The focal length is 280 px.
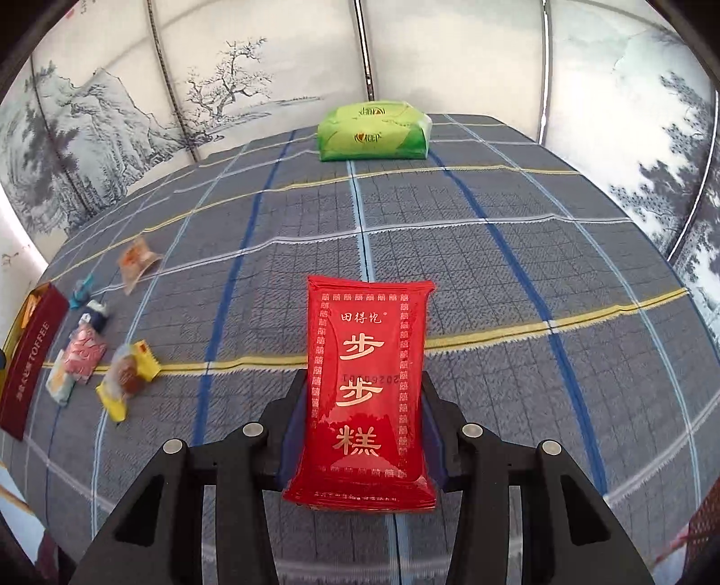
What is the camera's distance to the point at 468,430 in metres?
0.08

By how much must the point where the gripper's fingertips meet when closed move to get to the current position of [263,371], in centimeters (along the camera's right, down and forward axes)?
(-5.6, 0.0, 1.7)

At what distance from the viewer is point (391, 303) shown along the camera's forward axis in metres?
0.13

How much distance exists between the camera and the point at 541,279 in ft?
0.53

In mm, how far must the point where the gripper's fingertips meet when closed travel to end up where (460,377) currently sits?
49

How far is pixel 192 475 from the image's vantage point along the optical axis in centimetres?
6.1

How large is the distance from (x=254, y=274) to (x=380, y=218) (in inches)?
4.40

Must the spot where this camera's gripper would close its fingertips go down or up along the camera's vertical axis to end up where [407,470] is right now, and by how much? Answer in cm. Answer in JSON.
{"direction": "down", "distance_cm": 2.6}

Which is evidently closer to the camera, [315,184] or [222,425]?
[222,425]

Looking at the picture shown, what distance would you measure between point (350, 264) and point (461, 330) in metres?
0.09

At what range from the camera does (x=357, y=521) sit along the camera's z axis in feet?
0.31

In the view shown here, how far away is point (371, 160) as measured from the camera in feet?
1.01

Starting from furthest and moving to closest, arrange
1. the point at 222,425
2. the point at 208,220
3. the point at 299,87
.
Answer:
the point at 299,87 > the point at 208,220 > the point at 222,425

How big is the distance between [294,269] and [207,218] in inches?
6.73

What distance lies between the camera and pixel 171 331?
174 mm

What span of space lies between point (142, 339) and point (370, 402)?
193 millimetres

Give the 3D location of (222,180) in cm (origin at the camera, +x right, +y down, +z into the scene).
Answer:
(-20.8, -18.8, 35.1)

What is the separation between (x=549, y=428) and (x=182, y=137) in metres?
0.89

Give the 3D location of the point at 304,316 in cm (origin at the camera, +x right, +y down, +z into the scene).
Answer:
(-3.4, 0.7, 16.7)

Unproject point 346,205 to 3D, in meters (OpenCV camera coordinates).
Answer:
(-0.013, -0.091, 0.242)

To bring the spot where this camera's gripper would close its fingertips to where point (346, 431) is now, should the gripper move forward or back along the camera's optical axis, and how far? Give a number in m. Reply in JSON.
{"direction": "back", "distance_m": 0.030}

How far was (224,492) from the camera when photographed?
0.167 feet

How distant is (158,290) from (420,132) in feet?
1.06

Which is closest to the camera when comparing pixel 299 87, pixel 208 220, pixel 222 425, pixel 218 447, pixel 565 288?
pixel 218 447

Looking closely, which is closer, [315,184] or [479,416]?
[479,416]

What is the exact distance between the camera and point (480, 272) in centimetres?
17.3

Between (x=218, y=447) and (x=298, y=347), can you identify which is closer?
(x=218, y=447)
